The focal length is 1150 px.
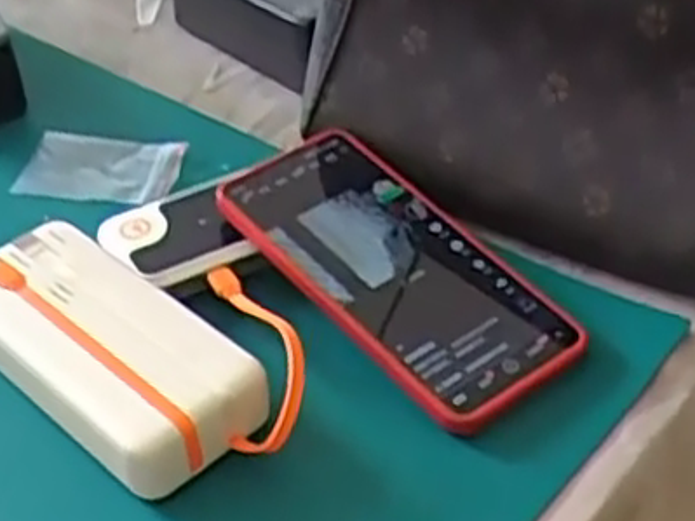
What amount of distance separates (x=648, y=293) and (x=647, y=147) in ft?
0.208

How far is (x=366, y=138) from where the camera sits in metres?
0.548

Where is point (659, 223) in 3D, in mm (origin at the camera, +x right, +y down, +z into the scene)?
(128, -15, 485)

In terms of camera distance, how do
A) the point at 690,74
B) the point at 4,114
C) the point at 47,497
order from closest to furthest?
the point at 47,497 < the point at 690,74 < the point at 4,114

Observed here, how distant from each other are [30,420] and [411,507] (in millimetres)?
156

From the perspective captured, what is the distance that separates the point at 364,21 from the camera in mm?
541

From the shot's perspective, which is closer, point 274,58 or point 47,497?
point 47,497

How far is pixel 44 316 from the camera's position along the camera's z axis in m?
0.462

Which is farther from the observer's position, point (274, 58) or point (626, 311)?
point (274, 58)

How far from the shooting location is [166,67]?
26.12 inches

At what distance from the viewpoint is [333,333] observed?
1.572 ft

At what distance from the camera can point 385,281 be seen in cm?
48.9

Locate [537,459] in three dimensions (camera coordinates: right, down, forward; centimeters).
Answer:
(7.3, 7.7, 44.8)

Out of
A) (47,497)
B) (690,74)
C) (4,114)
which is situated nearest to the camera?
(47,497)

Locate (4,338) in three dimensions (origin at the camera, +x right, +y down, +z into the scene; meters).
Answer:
(-0.139, 0.032, 0.458)

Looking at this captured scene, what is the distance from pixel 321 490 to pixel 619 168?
188 millimetres

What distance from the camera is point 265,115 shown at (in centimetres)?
61.4

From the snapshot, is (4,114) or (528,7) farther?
(4,114)

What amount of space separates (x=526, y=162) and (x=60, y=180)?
0.777ft

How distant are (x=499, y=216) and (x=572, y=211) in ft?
0.128

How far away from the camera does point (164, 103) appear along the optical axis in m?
0.633

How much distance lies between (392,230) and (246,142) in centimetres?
12.6

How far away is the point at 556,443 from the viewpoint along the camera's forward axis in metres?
0.452
